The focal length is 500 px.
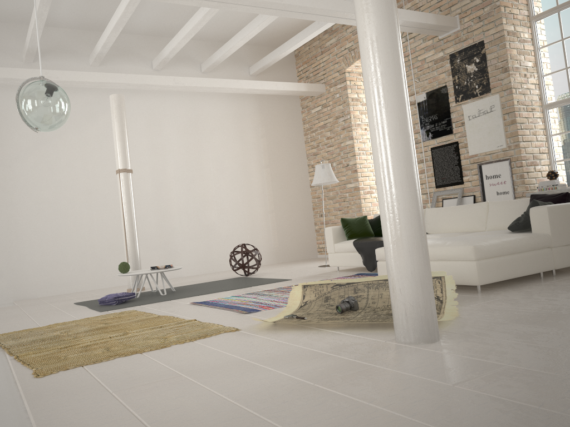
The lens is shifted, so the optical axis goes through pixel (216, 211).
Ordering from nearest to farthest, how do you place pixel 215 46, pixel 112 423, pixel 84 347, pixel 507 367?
pixel 112 423 < pixel 507 367 < pixel 84 347 < pixel 215 46

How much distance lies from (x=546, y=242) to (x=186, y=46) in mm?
7572

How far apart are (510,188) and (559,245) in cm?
269

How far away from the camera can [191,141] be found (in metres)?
9.96

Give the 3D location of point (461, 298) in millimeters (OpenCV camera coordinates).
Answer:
(2003, 714, 4054)

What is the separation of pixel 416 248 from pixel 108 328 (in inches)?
108

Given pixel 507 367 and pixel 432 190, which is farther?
pixel 432 190

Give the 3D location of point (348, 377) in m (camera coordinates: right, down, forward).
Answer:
(0.61, 0.78, 2.30)

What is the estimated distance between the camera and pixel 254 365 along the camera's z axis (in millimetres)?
2699

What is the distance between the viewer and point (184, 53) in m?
10.1

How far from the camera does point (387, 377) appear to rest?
7.36ft

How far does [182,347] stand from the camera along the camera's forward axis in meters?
3.34

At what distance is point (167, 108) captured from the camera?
9.80 metres

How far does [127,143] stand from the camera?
7812mm

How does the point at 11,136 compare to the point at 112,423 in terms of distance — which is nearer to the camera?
the point at 112,423

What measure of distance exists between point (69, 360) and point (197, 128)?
23.9 feet

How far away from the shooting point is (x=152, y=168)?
9543 millimetres

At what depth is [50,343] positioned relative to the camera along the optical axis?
13.1ft

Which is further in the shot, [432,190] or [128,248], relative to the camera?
[432,190]

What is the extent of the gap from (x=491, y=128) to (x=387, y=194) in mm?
5447

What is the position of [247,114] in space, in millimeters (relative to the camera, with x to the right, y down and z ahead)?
(659, -2069, 10608)

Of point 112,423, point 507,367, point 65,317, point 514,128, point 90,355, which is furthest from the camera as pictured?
point 514,128

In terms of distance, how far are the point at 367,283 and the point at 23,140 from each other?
658 centimetres
